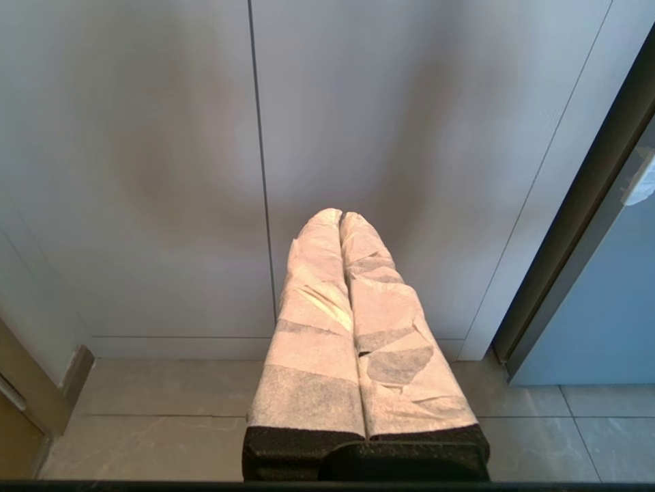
Estimate how far from the lens the tiled floor at (x=169, y=409) is.
Options: 184.0 centimetres | 327.9 centimetres | 58.0 centimetres | 103.3 centimetres
=> 103.3 centimetres
Of pixel (x=480, y=205) and pixel (x=102, y=404), is the latter farther from the camera?
Options: Yes | No
=> Yes
Compare the depth of pixel (x=94, y=432) and pixel (x=36, y=212); which is closer to the camera?
Options: pixel (x=94, y=432) | pixel (x=36, y=212)
=> pixel (x=36, y=212)
